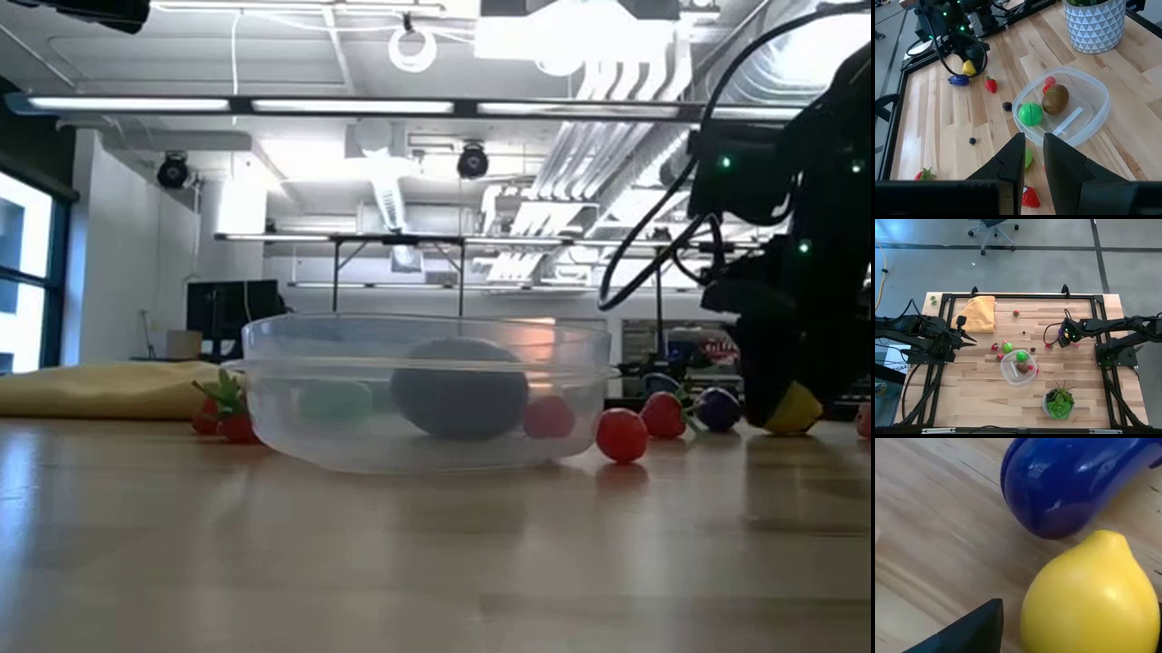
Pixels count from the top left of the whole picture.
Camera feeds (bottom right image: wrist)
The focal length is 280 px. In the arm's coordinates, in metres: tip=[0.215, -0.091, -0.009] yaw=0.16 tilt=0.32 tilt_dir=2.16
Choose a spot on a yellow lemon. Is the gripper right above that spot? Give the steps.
Yellow lemon: at (1090, 620)
Going straight down, the gripper lands at: (1074, 609)
Error right in the picture ≈ 0.006 m
Error up in the picture ≈ 0.005 m, ignoring height (the point only appears below the landing spot because of the viewpoint)
Picture right, in the arm's axes = (cos(yaw), sin(yaw)) = (cos(0.16), sin(0.16)) = (0.987, 0.159)
Picture up, in the arm's axes = (-sin(yaw), cos(yaw)) = (-0.159, 0.987)
Move = error right * picture right + error up * picture up = 0.006 * (0.987, 0.159) + 0.005 * (-0.159, 0.987) = (0.005, 0.006) m
Goal = tip + move = (0.215, -0.091) + (0.005, 0.006) = (0.220, -0.085) m
Distance to move = sqrt(0.005^2 + 0.006^2) = 0.008 m
Lined up (within 0.02 m)? 0.008 < 0.02, so yes
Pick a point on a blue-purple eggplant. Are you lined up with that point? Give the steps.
Blue-purple eggplant: at (1090, 463)
Going straight down, the gripper lands at: (1074, 609)
Error right in the picture ≈ 0.005 m
Error up in the picture ≈ 0.050 m
Picture right, in the arm's axes = (cos(yaw), sin(yaw)) = (cos(0.16), sin(0.16)) = (0.987, 0.159)
Picture up, in the arm's axes = (-sin(yaw), cos(yaw)) = (-0.159, 0.987)
Move = error right * picture right + error up * picture up = 0.005 * (0.987, 0.159) + 0.050 * (-0.159, 0.987) = (-0.003, 0.050) m
Goal = tip + move = (0.215, -0.091) + (-0.003, 0.050) = (0.212, -0.041) m
Distance to move = sqrt((-0.003)^2 + 0.050^2) = 0.050 m
Lined up (within 0.02 m)? 0.050 >= 0.02, so no
